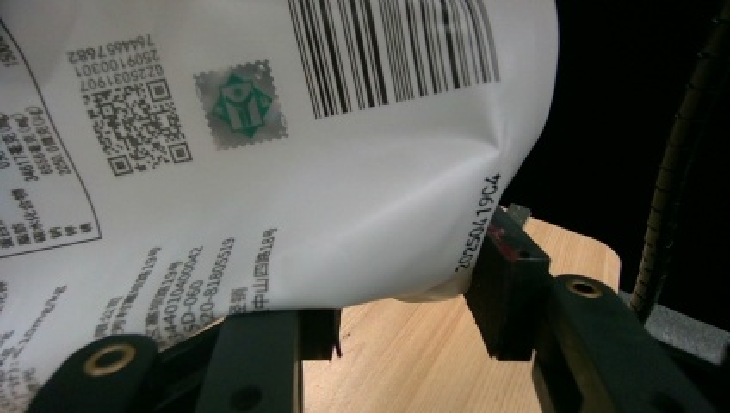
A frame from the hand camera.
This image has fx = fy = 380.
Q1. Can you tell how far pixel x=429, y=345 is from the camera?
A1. roughly 232 millimetres

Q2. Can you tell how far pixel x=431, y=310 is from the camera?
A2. roughly 256 millimetres

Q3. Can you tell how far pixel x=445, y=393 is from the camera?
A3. roughly 206 millimetres

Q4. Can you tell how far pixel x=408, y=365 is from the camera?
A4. roughly 219 millimetres

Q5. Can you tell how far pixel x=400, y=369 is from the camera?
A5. roughly 216 millimetres

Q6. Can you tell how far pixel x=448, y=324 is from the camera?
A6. roughly 248 millimetres

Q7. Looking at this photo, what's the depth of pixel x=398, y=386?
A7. roughly 207 millimetres

